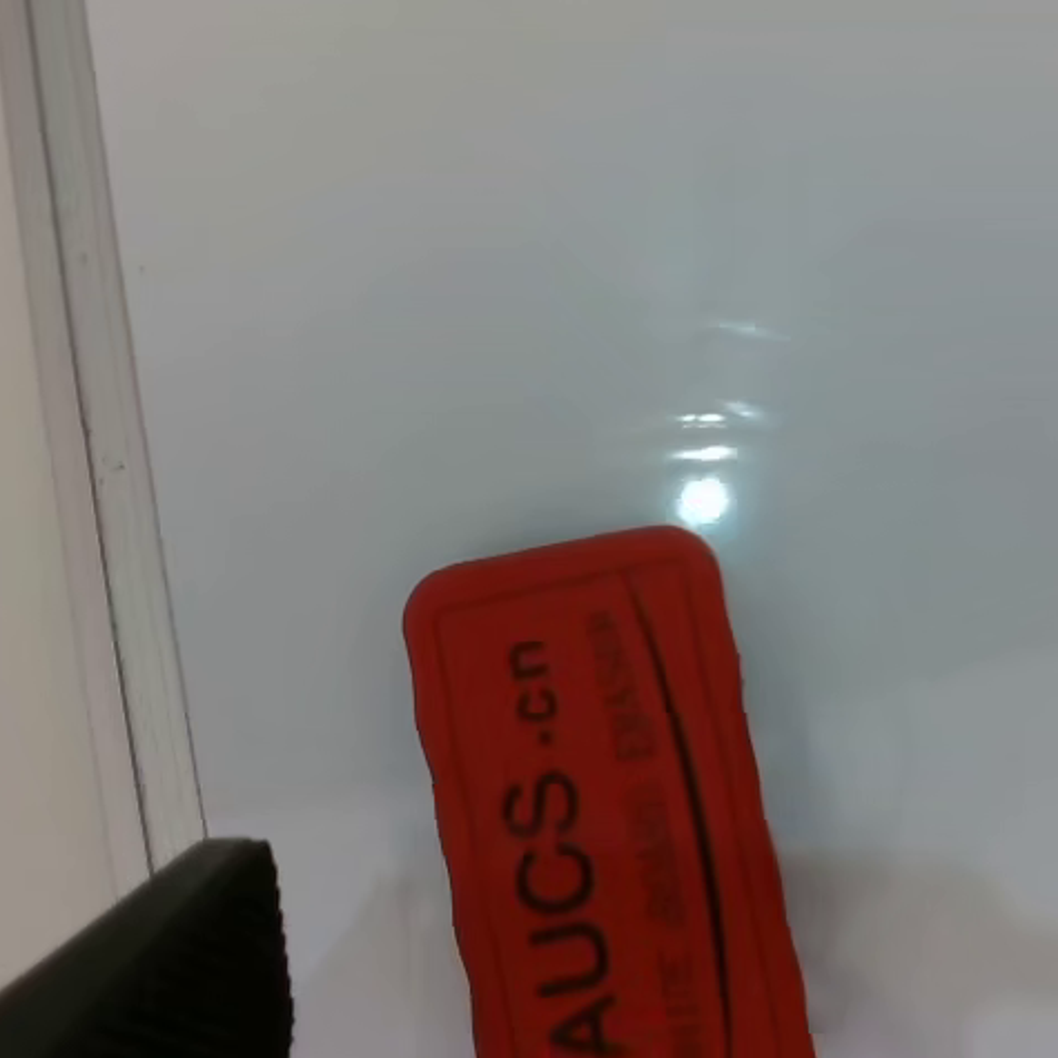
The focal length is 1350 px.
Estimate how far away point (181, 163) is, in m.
0.25
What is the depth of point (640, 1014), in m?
0.22
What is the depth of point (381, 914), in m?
0.24
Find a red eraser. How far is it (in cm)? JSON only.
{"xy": [618, 903], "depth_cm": 22.5}
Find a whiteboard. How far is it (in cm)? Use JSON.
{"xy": [970, 310], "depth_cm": 25.2}
